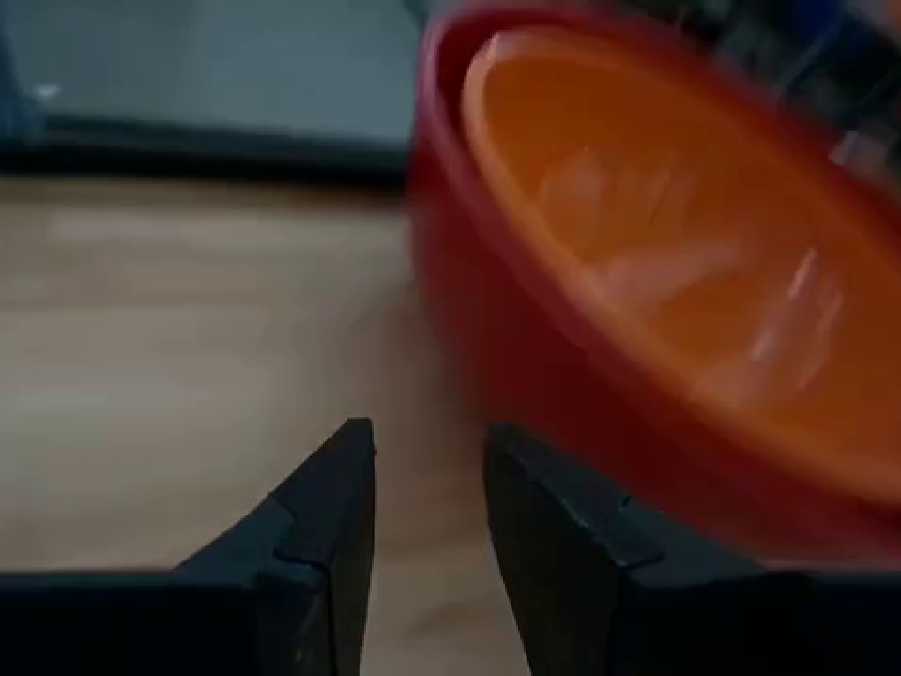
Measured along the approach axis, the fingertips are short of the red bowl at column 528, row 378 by 7.3 cm.
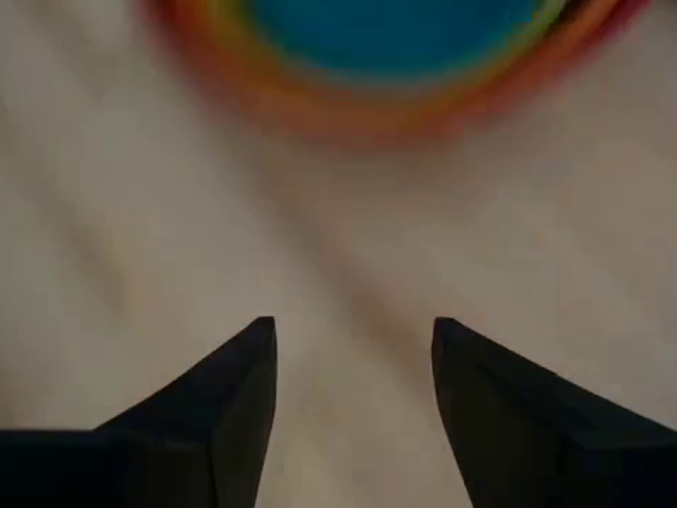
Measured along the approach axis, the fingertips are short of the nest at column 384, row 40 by 16.6 cm.
